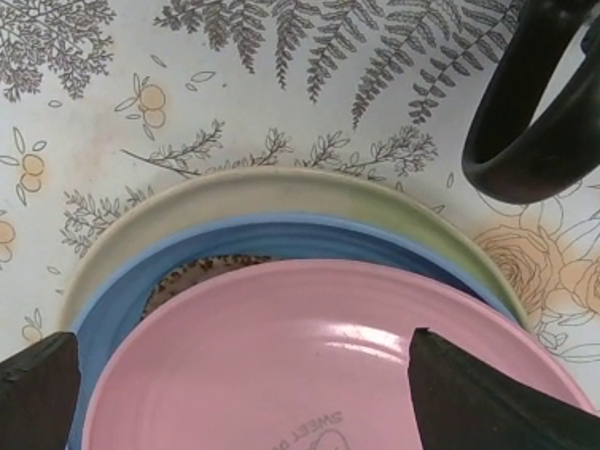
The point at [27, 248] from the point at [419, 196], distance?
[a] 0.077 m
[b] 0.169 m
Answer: b
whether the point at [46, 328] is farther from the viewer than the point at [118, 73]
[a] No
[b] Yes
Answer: b
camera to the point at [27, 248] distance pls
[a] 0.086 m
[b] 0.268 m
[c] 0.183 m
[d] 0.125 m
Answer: b
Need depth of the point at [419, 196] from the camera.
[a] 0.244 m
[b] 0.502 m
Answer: a
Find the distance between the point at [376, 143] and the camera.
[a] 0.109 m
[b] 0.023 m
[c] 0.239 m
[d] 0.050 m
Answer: c
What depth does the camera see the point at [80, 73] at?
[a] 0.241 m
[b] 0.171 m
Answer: a
